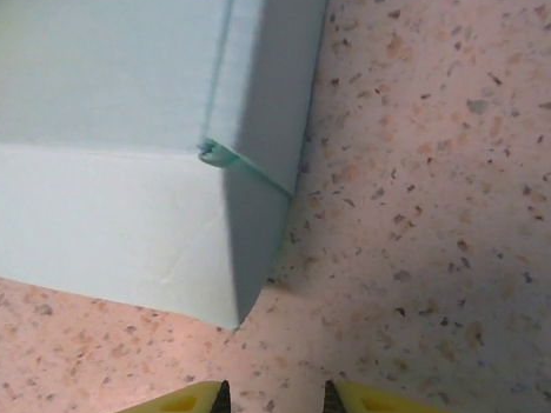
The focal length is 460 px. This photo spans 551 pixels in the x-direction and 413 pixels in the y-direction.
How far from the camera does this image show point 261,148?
0.096 metres

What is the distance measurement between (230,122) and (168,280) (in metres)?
0.041

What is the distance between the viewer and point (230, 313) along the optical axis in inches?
3.92

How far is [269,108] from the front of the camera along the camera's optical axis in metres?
0.097

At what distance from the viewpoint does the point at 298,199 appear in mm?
120

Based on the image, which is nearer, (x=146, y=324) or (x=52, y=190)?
(x=52, y=190)

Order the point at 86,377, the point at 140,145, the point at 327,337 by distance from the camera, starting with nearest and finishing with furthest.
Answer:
the point at 140,145, the point at 327,337, the point at 86,377

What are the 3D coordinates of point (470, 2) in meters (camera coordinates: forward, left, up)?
(0.114, -0.047, 0.049)

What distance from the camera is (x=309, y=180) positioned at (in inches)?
4.73

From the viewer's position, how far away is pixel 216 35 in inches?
3.50

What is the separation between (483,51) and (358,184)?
42mm

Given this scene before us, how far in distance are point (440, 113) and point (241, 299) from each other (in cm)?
6.4

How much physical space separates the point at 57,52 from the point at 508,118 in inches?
4.05

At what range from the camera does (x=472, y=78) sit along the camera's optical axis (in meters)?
0.110

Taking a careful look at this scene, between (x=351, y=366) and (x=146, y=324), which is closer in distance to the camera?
(x=351, y=366)

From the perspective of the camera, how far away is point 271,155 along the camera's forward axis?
0.101 metres

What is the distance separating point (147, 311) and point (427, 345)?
7.6 centimetres

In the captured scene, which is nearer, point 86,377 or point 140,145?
point 140,145

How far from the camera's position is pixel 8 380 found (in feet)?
0.470

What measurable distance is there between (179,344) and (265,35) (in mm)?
82

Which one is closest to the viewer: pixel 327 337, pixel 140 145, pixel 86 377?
pixel 140 145

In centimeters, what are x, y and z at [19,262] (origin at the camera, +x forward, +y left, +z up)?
(12.6, 7.2, -1.6)

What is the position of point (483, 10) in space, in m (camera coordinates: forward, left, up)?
(0.113, -0.050, 0.047)
